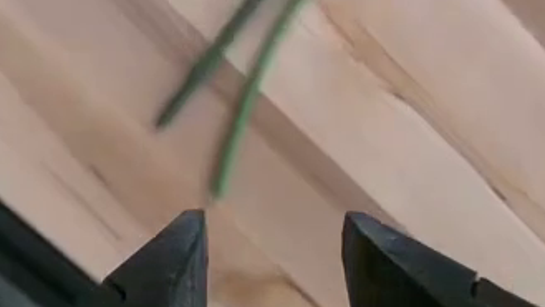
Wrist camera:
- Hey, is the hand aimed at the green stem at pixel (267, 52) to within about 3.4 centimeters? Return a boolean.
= True
